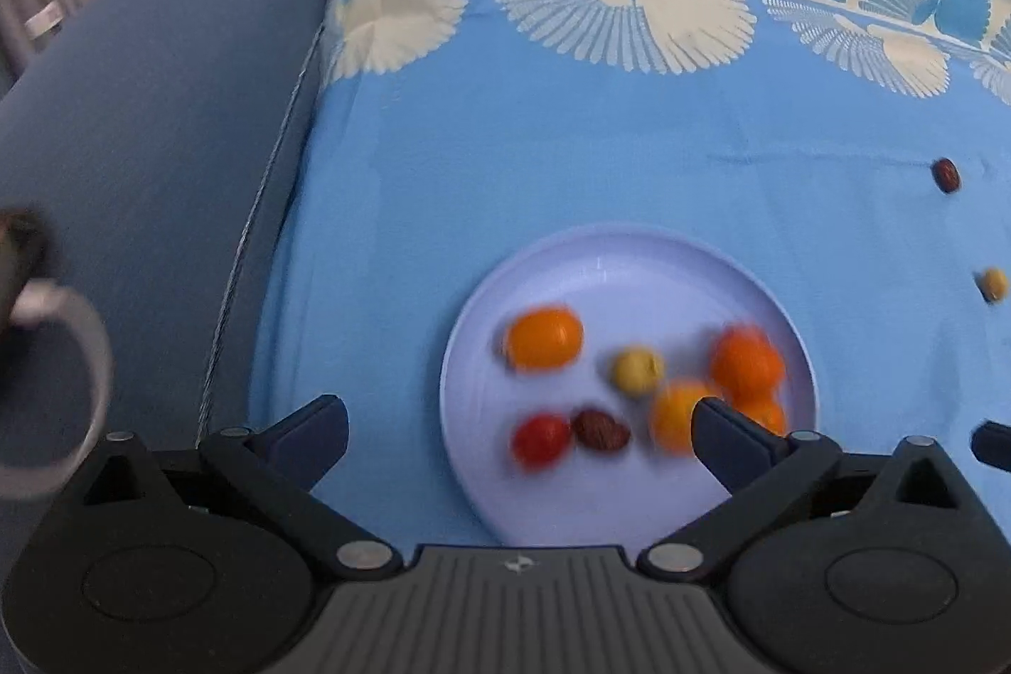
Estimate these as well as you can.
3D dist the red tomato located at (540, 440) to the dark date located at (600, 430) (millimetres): 31
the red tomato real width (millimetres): 30
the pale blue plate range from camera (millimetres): 305
